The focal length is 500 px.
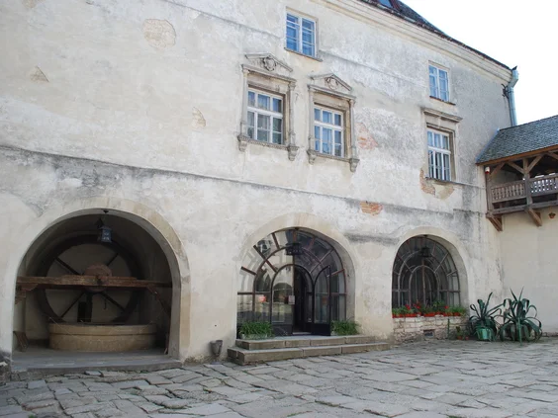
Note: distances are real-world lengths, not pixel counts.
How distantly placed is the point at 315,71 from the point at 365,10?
2639 mm

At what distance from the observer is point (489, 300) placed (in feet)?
47.6

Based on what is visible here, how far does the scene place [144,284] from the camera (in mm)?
9891

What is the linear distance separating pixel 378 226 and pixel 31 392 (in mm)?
8329

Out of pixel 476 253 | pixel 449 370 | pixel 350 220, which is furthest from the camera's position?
pixel 476 253

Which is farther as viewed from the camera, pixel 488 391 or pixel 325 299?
pixel 325 299

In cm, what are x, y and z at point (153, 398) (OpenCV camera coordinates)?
(-168, 254, 666)

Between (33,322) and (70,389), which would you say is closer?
(70,389)

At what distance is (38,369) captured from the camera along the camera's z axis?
7844mm

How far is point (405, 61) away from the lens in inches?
545

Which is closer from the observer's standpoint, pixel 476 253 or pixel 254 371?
pixel 254 371

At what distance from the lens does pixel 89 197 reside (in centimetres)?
863

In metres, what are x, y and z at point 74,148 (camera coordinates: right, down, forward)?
(-3.55, -1.05, 8.65)

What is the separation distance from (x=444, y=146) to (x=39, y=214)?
11.1 metres

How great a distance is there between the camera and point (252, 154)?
10578mm

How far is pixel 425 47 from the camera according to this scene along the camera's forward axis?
14.5 metres

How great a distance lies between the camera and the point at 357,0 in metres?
12.8

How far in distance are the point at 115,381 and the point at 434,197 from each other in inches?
378

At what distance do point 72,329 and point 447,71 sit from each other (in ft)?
40.7

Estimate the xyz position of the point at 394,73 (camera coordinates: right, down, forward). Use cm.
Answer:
(313, -368, 1350)

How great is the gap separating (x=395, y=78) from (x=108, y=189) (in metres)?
8.37

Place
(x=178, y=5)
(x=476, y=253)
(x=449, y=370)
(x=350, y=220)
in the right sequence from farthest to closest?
(x=476, y=253)
(x=350, y=220)
(x=178, y=5)
(x=449, y=370)

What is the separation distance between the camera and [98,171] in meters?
8.78
